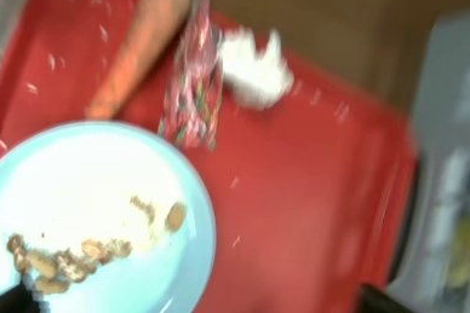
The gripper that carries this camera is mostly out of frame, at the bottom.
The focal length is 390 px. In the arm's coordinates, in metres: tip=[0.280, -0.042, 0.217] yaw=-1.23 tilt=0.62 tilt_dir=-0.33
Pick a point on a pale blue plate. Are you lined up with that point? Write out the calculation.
Pale blue plate: at (120, 312)
Spot straight below the gripper: (78, 211)
Error right in the picture ≈ 0.034 m
Error up in the picture ≈ -0.081 m
Picture right, in the arm's axes = (cos(yaw), sin(yaw)) = (cos(-1.23), sin(-1.23)) = (0.334, -0.942)
Picture up, in the arm's axes = (-sin(yaw), cos(yaw)) = (0.942, 0.334)
Move = error right × picture right + error up × picture up = 0.034 × (0.334, -0.942) + (-0.081) × (0.942, 0.334) = (-0.065, -0.059) m
New position = tip + move = (0.280, -0.042) + (-0.065, -0.059) = (0.215, -0.101) m
Length of the move = √((-0.065)² + (-0.059)²) = 0.088 m
Lined up (within 0.02 m)? 0.088 ≥ 0.02, so no
